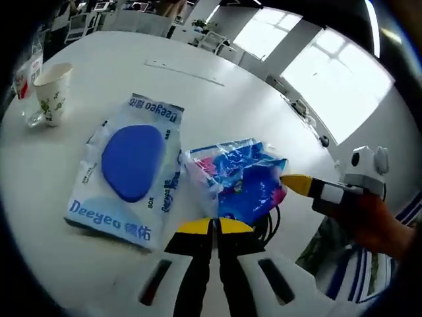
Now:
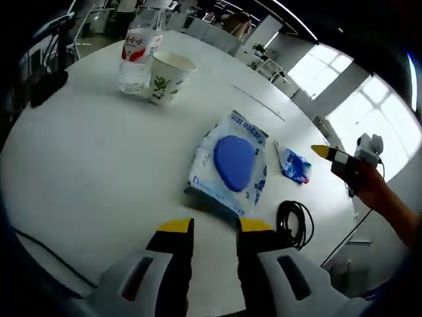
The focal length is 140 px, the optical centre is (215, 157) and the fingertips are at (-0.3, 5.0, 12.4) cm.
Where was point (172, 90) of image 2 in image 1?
[55, 106]
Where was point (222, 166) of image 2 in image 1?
[110, 173]
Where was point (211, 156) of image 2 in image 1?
[99, 164]
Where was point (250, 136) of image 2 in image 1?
[157, 117]
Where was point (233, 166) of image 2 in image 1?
[128, 168]
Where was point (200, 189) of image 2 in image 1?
[75, 219]
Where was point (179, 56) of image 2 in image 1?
[59, 66]
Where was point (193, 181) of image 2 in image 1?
[71, 209]
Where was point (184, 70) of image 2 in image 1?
[58, 80]
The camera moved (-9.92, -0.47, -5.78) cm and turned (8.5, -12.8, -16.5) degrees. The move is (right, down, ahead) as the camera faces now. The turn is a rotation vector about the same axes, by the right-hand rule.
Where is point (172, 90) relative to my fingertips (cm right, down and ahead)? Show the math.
Same point in image 1: (55, 106)
Lens distortion: too large to triangulate
Depth by eye ≈ 19.0 cm
Right of the camera ≈ -6.6 cm
Down from the camera ≈ -10.2 cm
Offset = (right, down, depth) - fingertips = (-6.6, -10.2, 19.0) - (-0.3, 5.0, 12.4) = (-6.3, -15.2, 6.6) cm
Between the fingers? no
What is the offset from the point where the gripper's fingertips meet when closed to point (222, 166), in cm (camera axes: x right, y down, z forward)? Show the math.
Same point in image 1: (110, 173)
Lens distortion: too large to triangulate
Depth by eye ≈ 19.8 cm
Right of the camera = (x - centre x) × depth / focal length = (222 - 215) × 19.8 / 140 = 1.0 cm
Down from the camera = (y - centre y) × depth / focal length = (166 - 157) × 19.8 / 140 = 1.3 cm
Offset = (right, down, depth) - fingertips = (1.0, 1.3, 19.8) - (-0.3, 5.0, 12.4) = (1.3, -3.7, 7.4) cm
Between the fingers? no
